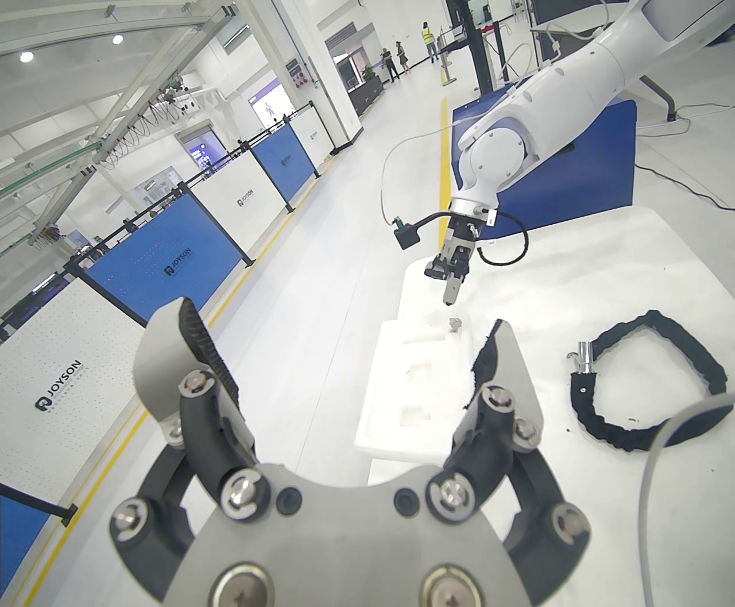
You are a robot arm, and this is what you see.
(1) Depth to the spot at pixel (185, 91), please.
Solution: 5.77 m or so.
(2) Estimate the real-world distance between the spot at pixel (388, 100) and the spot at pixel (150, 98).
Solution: Close to 5.23 m.
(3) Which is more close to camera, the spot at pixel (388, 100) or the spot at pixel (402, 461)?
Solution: the spot at pixel (402, 461)
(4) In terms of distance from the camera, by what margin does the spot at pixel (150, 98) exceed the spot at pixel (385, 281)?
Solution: Roughly 3.42 m farther from the camera.
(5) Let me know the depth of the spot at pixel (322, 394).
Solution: It's 1.50 m away.
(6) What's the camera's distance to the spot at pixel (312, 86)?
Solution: I'd say 5.28 m.
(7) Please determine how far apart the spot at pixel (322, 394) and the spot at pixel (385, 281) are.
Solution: ~0.89 m
